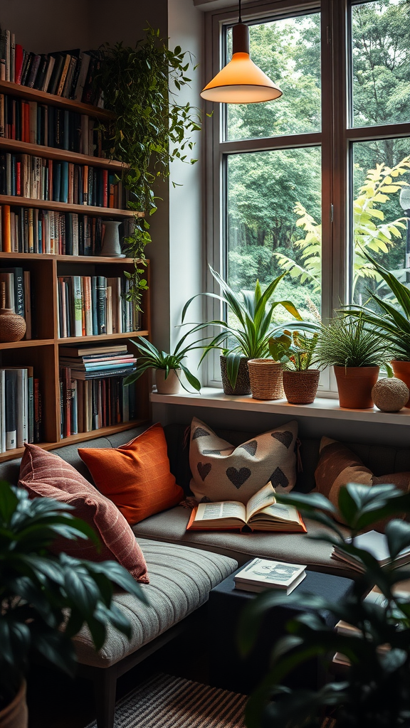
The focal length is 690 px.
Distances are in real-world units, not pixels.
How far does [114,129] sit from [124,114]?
12 cm

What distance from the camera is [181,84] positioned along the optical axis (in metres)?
3.32

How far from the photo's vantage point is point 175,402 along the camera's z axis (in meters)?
3.33

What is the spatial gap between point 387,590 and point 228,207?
9.25 feet

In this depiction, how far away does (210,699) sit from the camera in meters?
2.28

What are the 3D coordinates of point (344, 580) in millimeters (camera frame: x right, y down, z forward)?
(474, 735, 2340)

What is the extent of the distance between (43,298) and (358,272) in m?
1.43

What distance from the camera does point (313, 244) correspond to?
10.8ft

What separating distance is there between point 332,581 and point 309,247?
1.63 metres

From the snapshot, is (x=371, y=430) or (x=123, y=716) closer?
(x=123, y=716)

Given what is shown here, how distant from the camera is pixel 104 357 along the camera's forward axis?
10.3ft

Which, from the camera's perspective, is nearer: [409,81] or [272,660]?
[272,660]

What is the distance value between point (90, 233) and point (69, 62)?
724 mm

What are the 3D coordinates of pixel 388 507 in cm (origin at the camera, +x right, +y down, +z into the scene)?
(28, 22, 104)

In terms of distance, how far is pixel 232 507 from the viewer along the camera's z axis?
2.86m

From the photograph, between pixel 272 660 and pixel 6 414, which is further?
pixel 6 414

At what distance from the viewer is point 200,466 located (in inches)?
120

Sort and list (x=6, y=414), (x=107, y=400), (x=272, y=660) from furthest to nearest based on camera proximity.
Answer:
(x=107, y=400), (x=6, y=414), (x=272, y=660)

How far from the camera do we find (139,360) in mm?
3418

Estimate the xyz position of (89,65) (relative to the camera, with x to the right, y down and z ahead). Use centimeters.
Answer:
(-51, -133, 306)

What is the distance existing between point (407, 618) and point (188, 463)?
7.26 ft

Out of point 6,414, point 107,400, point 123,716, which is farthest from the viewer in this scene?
point 107,400

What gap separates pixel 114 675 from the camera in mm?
2021
